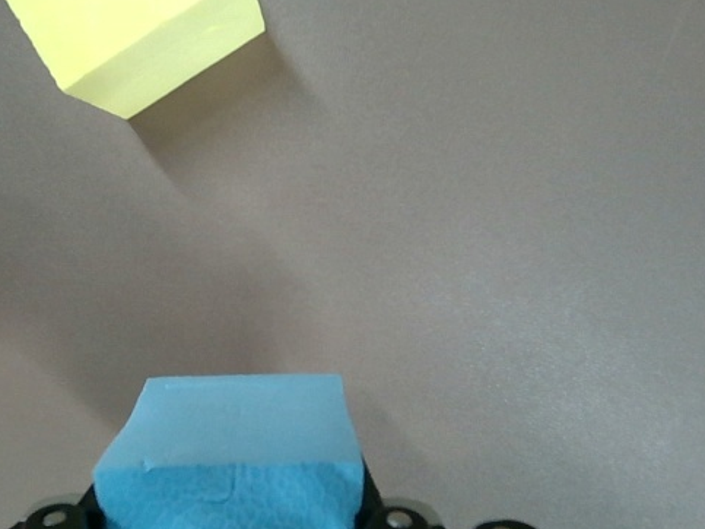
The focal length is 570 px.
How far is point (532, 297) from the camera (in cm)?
21.4
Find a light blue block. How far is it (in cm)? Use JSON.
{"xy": [228, 482], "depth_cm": 11.6}
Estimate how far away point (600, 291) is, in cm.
21.2
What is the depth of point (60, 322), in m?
0.227
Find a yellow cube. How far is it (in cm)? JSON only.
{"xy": [127, 3], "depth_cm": 15.1}
